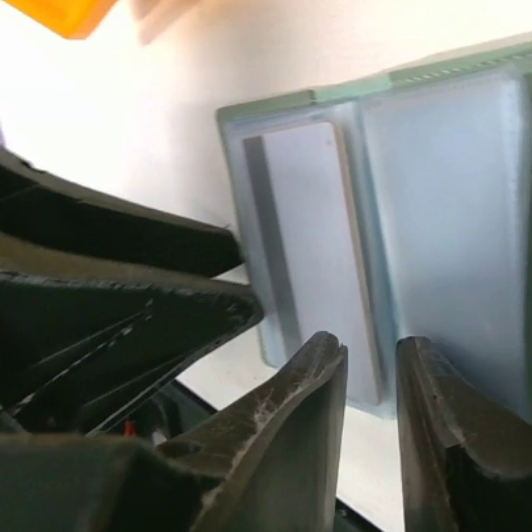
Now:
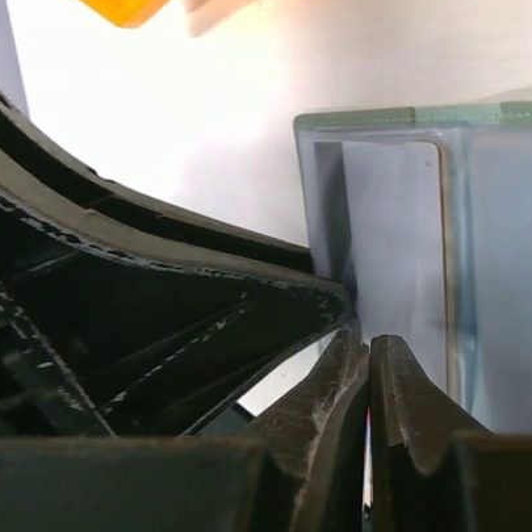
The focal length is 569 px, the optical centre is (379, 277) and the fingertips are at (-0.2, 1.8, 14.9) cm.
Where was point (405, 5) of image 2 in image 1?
out of view
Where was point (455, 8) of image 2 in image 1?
out of view
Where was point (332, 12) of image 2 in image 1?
[263, 10]
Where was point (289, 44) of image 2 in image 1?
[227, 44]
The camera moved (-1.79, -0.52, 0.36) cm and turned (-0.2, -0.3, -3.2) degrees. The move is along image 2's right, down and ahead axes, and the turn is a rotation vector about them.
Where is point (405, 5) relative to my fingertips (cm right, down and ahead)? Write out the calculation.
Same point in image 1: out of view, so can't triangulate
Depth ≈ 15.9 cm
Right of the camera = (x − centre x) × depth ÷ focal length = (405 − 379) × 15.9 ÷ 569 = 0.7 cm
Down from the camera = (y − centre y) × depth ÷ focal length = (5 − 277) × 15.9 ÷ 569 = -7.6 cm
Offset = (right, down, depth) − fingertips = (0.7, -7.6, 15.9) − (-0.2, 1.8, 14.9) = (0.9, -9.4, 1.0) cm
Between the fingers? no
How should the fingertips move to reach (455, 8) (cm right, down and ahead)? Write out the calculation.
Same point in image 1: out of view, so can't triangulate
Depth ≈ 14.6 cm
Right of the camera = (x − centre x) × depth ÷ focal length = (455 − 379) × 14.6 ÷ 569 = 2.0 cm
Down from the camera = (y − centre y) × depth ÷ focal length = (8 − 277) × 14.6 ÷ 569 = -6.9 cm
Offset = (right, down, depth) − fingertips = (2.0, -6.9, 14.6) − (-0.2, 1.8, 14.9) = (2.2, -8.7, -0.3) cm
Between the fingers? no
